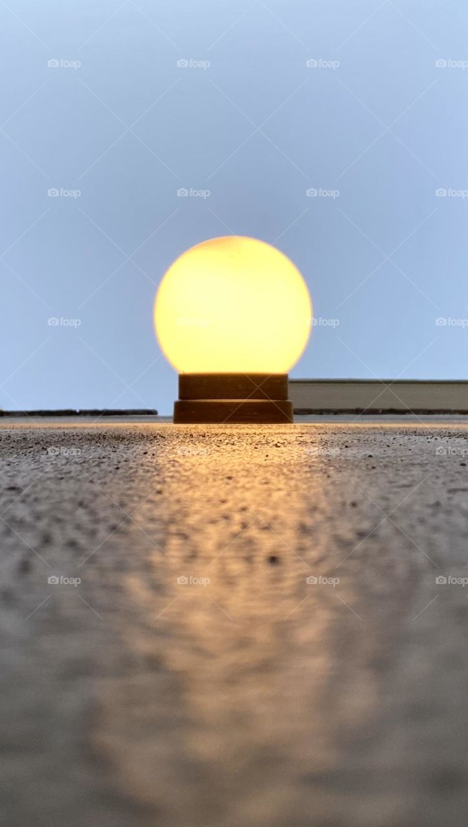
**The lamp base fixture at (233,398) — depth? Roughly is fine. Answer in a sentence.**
In this image, the depth of the lamp base fixture at (233,398) is roughly 149 centimeters.

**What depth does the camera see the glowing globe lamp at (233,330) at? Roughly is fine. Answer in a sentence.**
Seen from the camera, the glowing globe lamp at (233,330) lies at a depth of 149 centimeters.

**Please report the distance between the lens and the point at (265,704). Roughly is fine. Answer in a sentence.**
From the viewpoint of this photo, the point at (265,704) is 62 centimeters away.

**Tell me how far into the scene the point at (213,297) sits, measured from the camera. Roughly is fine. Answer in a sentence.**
The point at (213,297) sits 150 centimeters from the camera.

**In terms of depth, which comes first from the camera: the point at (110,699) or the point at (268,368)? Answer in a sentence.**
Of the point at (268,368) and the point at (110,699), the one nearer the lens is the point at (110,699).

